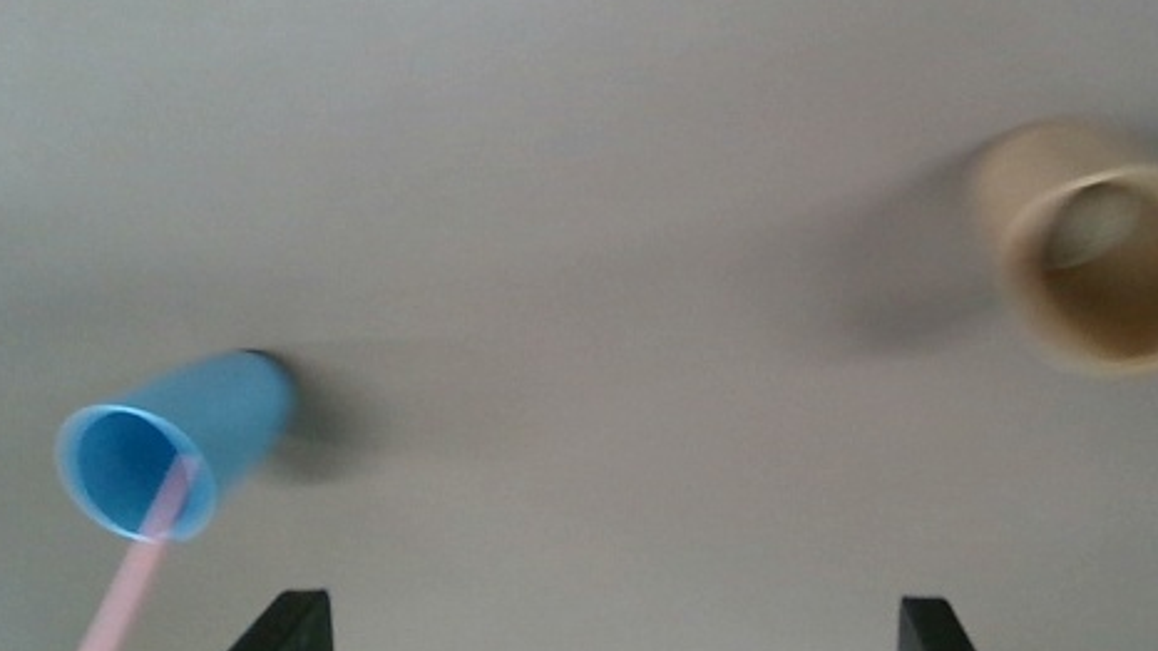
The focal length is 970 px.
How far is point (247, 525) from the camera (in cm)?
62.1
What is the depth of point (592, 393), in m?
0.553
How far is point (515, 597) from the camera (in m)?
0.605
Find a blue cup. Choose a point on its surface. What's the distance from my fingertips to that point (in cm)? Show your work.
Where the fingertips would meet: pixel (626, 619), depth ≈ 16.4 cm
Blue cup: pixel (217, 413), depth ≈ 51.3 cm
Ahead = object depth − fingertip depth = 51.3 − 16.4 = 34.9 cm
Right of the fingertips ≈ -24.3 cm
Down from the fingertips ≈ 1.8 cm
Distance = √(ahead² + right² + down²) = √(34.9² + (-24.3)² + 1.8²) = 42.6 cm
